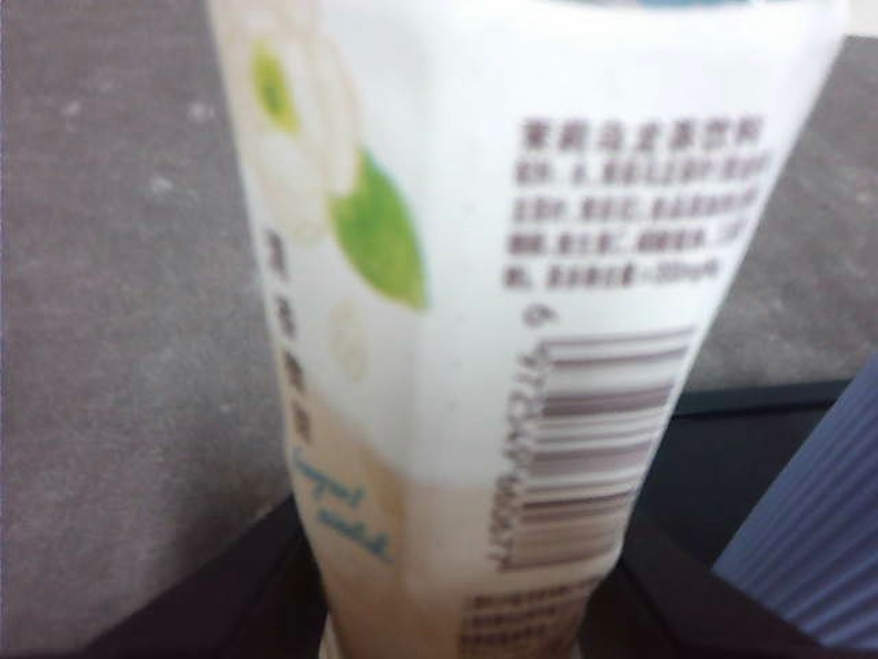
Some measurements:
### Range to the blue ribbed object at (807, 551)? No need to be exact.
14 centimeters

